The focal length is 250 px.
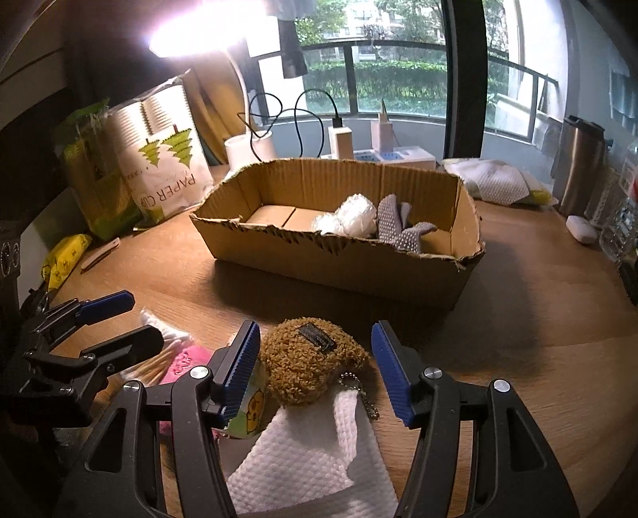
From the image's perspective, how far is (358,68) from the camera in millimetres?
1315

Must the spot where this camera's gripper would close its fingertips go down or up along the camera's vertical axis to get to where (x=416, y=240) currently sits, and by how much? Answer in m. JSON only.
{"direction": "up", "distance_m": 0.051}

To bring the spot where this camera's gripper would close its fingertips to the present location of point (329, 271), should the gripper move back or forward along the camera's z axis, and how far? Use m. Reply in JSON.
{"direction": "forward", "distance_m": 0.070}

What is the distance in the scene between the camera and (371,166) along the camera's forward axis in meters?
0.249

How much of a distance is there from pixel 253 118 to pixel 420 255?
407 millimetres

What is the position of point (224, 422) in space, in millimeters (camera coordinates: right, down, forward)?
(-29, 52, 62)

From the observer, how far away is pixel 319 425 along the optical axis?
0.111 m

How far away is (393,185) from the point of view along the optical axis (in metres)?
0.249

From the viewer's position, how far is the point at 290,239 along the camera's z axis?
0.184 m

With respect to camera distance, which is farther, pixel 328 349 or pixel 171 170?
pixel 171 170

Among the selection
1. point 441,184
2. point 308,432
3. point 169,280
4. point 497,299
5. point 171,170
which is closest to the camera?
point 308,432

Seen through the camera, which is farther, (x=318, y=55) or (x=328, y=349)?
(x=318, y=55)

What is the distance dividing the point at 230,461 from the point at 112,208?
0.442 meters

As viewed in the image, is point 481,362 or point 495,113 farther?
point 495,113

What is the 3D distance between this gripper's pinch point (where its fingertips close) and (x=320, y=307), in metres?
0.080

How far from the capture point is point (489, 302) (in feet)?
0.590

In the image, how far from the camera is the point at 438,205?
9.38 inches

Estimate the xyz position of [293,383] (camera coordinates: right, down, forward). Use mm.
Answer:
(-11, 64, 116)

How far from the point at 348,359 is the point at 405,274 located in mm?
71

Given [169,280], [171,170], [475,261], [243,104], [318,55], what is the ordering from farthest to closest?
[318,55]
[243,104]
[171,170]
[169,280]
[475,261]

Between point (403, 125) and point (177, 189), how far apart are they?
66.23 inches

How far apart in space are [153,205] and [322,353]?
362 mm

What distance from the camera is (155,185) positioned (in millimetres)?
315

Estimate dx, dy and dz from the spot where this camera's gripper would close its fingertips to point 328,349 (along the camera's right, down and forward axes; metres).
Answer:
(0.007, 0.016, 0.009)

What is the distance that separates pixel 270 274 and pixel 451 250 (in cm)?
18.9

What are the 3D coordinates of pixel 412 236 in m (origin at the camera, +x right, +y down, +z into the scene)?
(0.073, -0.018, 0.174)

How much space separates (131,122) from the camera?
0.808 ft
